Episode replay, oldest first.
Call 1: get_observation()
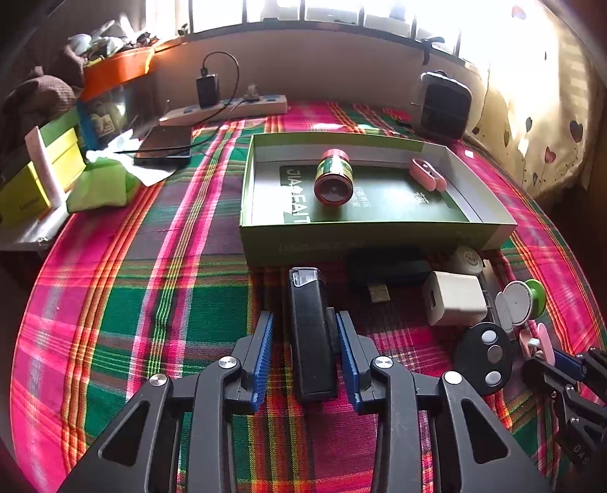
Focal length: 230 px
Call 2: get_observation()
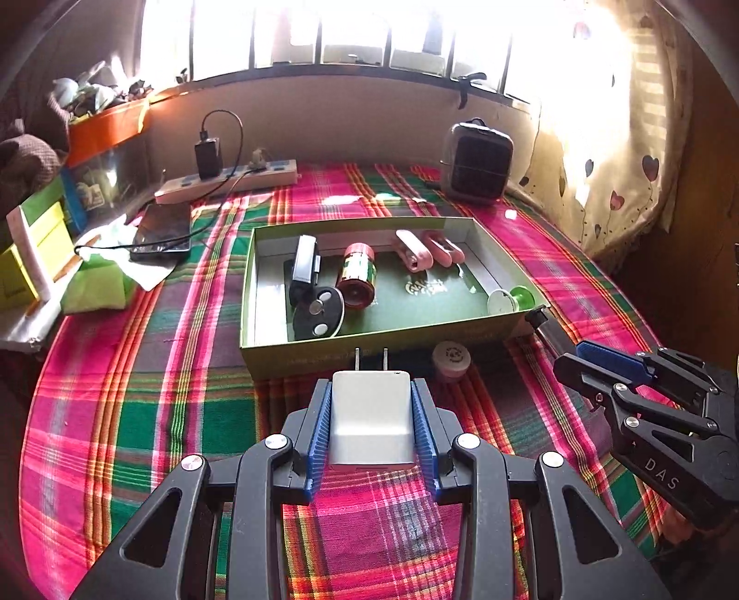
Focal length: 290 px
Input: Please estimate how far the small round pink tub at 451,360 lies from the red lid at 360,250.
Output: 11.9 cm
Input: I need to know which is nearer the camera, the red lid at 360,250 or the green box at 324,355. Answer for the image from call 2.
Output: the green box
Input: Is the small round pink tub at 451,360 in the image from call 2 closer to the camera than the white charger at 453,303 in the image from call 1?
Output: no
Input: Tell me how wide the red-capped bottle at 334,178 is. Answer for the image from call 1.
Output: 3.0 cm
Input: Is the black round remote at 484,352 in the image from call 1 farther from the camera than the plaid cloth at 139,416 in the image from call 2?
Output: no
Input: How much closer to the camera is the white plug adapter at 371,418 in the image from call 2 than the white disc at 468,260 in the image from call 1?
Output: 3.8 cm
